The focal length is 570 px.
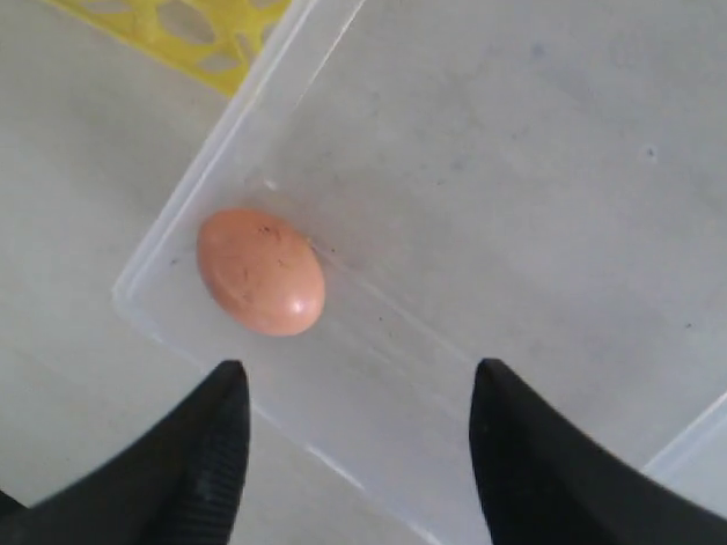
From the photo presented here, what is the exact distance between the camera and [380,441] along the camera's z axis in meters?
0.287

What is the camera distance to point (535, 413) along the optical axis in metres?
0.098

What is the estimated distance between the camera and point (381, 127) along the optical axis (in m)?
0.240

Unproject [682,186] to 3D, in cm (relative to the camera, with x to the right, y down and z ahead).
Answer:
(12.9, -3.5, 23.2)

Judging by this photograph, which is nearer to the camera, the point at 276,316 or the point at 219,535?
the point at 219,535

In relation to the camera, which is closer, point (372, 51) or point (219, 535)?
point (219, 535)

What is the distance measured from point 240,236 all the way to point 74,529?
15.0 cm

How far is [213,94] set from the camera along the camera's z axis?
245 millimetres

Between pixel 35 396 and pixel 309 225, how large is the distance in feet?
0.582

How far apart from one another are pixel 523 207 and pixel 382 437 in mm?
132

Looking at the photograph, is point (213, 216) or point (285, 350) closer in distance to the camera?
point (213, 216)

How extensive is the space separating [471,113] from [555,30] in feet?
0.144

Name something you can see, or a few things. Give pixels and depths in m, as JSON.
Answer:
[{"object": "egg", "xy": [259, 271], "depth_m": 0.209}, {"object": "tray", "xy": [214, 24], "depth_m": 0.234}]

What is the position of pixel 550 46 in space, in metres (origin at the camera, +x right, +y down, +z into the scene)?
(0.074, -0.089, 0.223)

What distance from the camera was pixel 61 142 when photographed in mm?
260

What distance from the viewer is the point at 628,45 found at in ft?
0.720

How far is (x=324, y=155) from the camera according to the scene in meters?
0.247

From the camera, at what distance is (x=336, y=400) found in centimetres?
28.3
